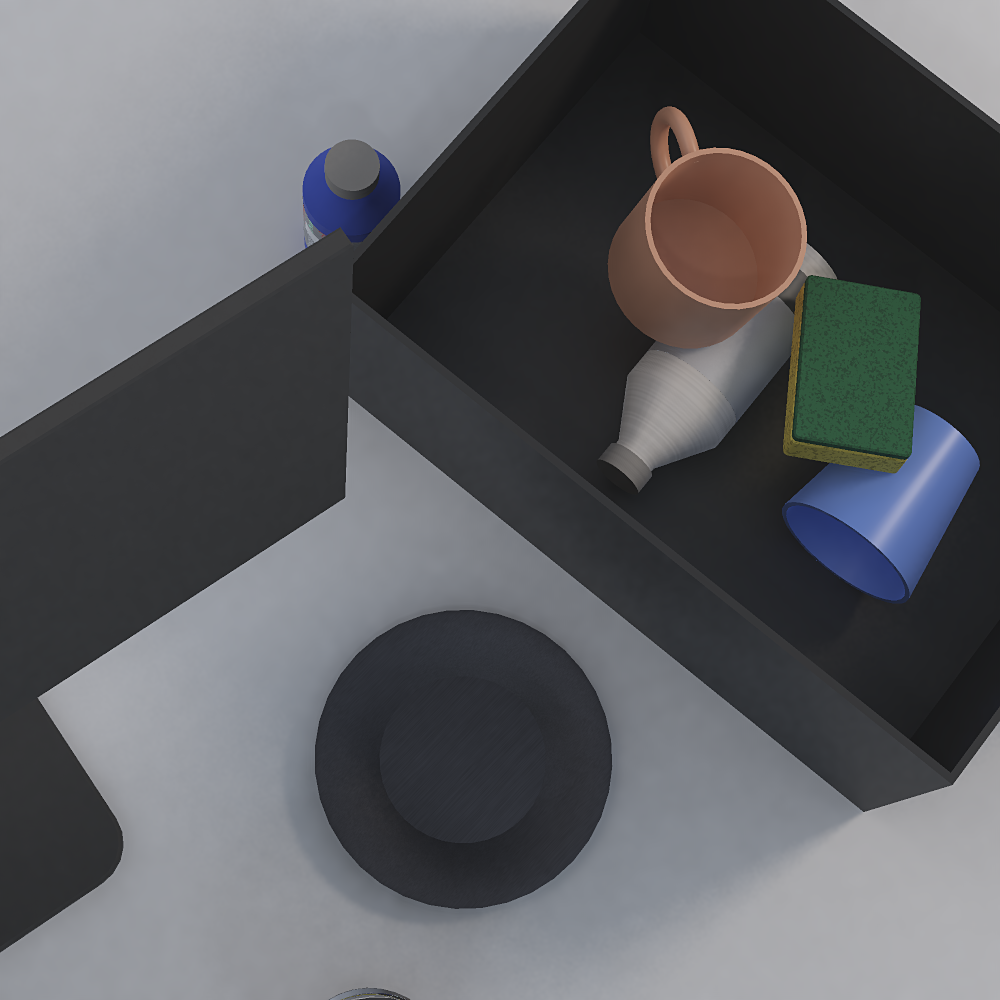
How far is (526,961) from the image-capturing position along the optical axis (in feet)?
3.681

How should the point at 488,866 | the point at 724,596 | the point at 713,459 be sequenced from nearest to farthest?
the point at 724,596 < the point at 488,866 < the point at 713,459

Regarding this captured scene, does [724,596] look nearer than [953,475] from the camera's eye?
Yes

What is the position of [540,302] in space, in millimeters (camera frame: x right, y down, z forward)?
(24, -118, 1208)

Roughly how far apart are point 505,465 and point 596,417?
0.439ft

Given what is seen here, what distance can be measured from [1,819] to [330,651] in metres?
0.203

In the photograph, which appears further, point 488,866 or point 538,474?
point 488,866

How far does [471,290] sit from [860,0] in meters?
0.317

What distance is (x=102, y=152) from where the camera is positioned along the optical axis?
1.210m

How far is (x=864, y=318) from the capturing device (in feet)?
3.677

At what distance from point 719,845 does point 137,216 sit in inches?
19.76

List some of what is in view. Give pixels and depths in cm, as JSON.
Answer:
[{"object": "sponge", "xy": [852, 374], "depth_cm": 110.7}, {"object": "mug", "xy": [704, 241], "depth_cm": 114.5}]

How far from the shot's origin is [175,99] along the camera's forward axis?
1.221 metres

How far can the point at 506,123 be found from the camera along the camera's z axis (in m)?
1.108

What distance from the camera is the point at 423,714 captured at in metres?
1.145

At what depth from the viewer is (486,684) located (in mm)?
1152

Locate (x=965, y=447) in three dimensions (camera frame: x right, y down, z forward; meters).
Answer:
(0.261, -0.029, 1.134)

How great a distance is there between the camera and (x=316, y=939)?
3.660 ft
